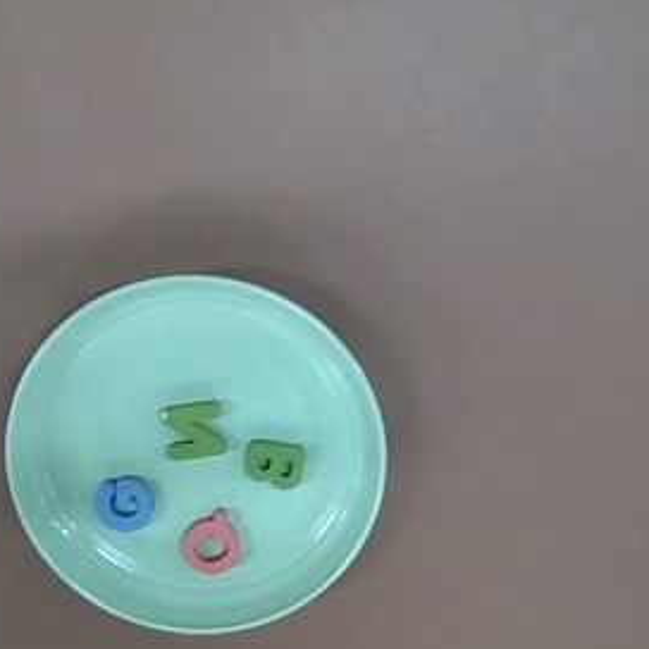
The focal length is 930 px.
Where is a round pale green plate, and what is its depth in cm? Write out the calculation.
Position in the image: (156, 344)
Edge pixels: (8, 455), (385, 455)
Size in pixels = 385 - 8 = 377 px
Real size: about 19.7 cm
Depth = focal length * real size / size in pixels = 930 * 19.7 / 377 = 48.6 cm
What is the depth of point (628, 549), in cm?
52.5
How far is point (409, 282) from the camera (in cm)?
48.1
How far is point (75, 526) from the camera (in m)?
0.507
